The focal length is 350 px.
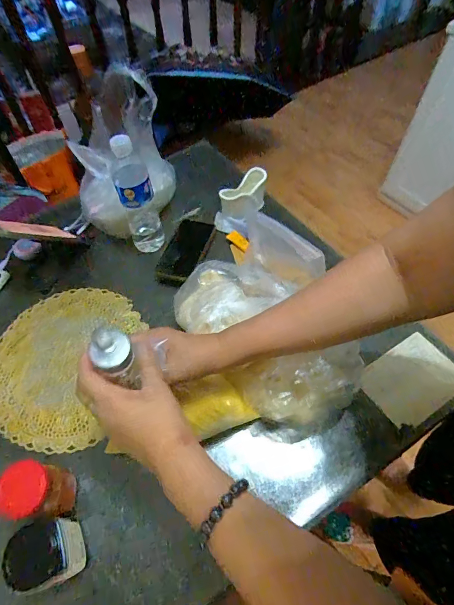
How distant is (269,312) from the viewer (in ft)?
1.345

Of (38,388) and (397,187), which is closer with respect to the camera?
(38,388)

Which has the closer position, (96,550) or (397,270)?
(397,270)

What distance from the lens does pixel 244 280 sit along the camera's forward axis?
1.734ft

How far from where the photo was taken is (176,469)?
296mm

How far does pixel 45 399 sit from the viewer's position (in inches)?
20.96

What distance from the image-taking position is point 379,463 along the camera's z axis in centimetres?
48.7

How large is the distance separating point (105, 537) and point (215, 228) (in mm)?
561

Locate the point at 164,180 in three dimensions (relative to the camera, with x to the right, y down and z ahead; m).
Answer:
(-0.133, -0.255, 0.722)

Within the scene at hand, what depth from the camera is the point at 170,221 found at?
2.435 feet

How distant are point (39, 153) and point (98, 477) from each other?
2.002 metres

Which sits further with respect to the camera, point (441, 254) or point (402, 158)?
point (402, 158)

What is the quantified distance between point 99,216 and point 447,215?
1.843 feet

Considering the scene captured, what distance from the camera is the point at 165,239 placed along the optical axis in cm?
71.5

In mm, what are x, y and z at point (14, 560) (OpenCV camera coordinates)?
(-230, 280, 352)

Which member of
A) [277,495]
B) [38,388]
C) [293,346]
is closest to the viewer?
[293,346]

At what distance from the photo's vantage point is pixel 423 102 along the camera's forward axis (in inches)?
52.59

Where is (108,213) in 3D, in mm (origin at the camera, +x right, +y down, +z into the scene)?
(-231, -172, 656)

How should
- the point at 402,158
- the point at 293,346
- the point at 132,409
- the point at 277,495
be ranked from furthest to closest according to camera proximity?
1. the point at 402,158
2. the point at 277,495
3. the point at 293,346
4. the point at 132,409

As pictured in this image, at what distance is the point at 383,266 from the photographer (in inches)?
14.52

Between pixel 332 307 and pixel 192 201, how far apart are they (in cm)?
50.8

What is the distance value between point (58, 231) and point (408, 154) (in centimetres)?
134.5

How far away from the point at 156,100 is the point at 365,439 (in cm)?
69.6
